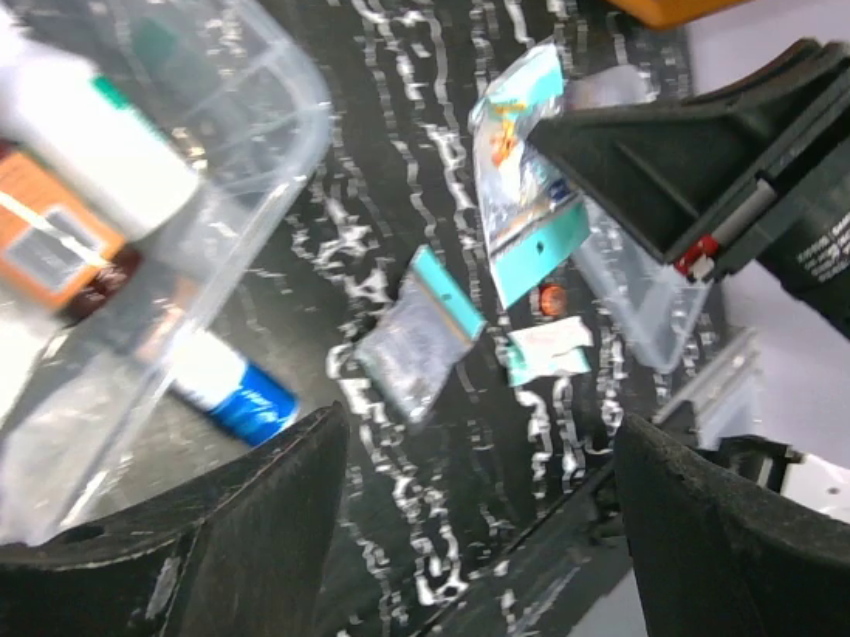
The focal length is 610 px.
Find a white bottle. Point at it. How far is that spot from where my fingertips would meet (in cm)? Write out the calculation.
Where the fingertips would meet: at (476, 421), depth ≈ 14.9 cm
White bottle: at (64, 110), depth ≈ 23.2 cm
Forward = object depth - fingertip depth = 23.2 - 14.9 = 8.3 cm
Right of the fingertips ≈ -16.1 cm
Down from the fingertips ≈ -10.9 cm
Total distance = √(forward² + right² + down²) = √(8.3² + (-16.1)² + (-10.9)²) = 21.1 cm
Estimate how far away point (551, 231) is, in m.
0.277
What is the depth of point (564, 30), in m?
0.513
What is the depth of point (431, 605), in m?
0.437
